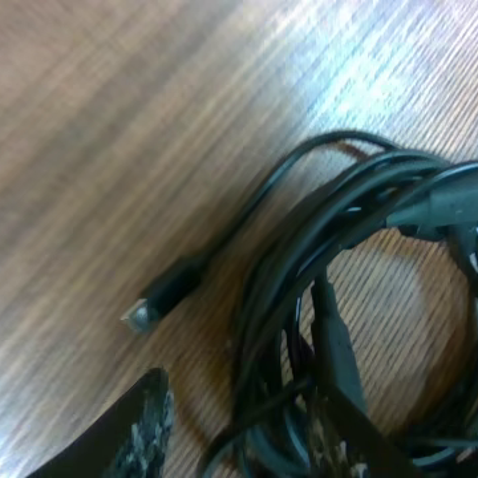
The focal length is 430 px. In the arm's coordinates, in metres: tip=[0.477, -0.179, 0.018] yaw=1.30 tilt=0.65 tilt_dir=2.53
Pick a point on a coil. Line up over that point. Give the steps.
Coil: pixel (401, 306)
Going straight down, the gripper lands at: (213, 372)
Error right in the image ~ 0.064 m
Error up in the image ~ 0.019 m
Image right, in the arm's axes = (cos(yaw), sin(yaw)) = (cos(1.30), sin(1.30)) = (0.267, 0.964)
Image up, in the arm's axes = (-sin(yaw), cos(yaw)) = (-0.964, 0.267)
Move = error right * image right + error up * image up = 0.064 * (0.267, 0.964) + 0.019 * (-0.964, 0.267) = (-0.001, 0.067) m
New position = tip + move = (0.477, -0.179) + (-0.001, 0.067) = (0.476, -0.112) m
Length of the move = sqrt((-0.001)**2 + 0.067**2) = 0.067 m
Lined up before moving (within 0.02 m)? 0.067 >= 0.02, so no
